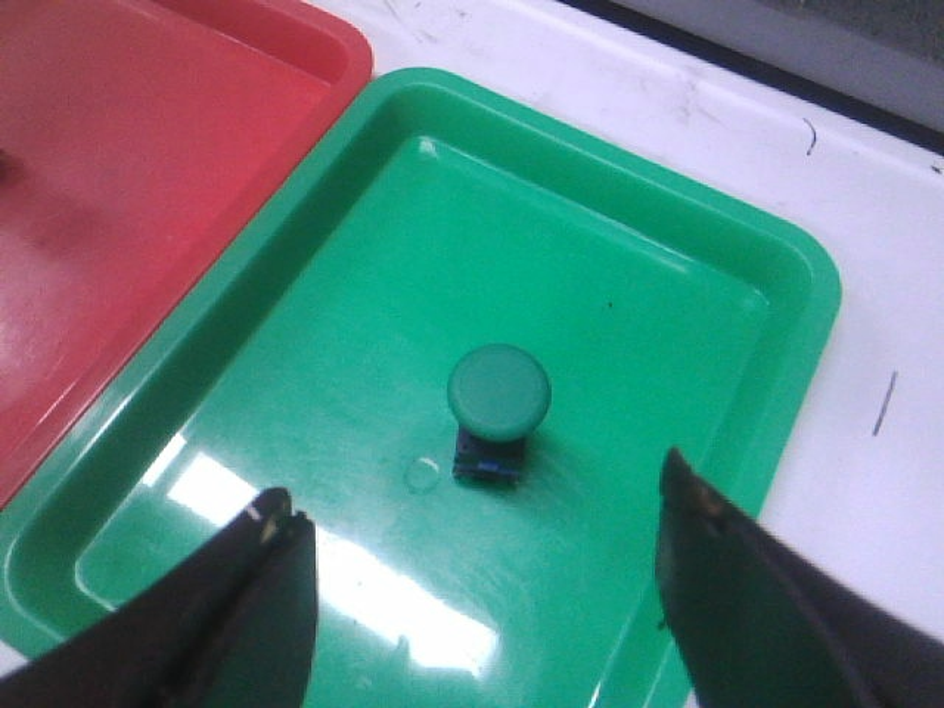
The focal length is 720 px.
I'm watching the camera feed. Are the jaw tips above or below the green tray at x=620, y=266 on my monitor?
Below

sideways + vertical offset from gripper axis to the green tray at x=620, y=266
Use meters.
Right 0.074 meters and down 0.027 meters

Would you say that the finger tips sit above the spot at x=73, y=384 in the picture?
No

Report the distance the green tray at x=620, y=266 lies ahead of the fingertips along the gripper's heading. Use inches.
10.6 inches

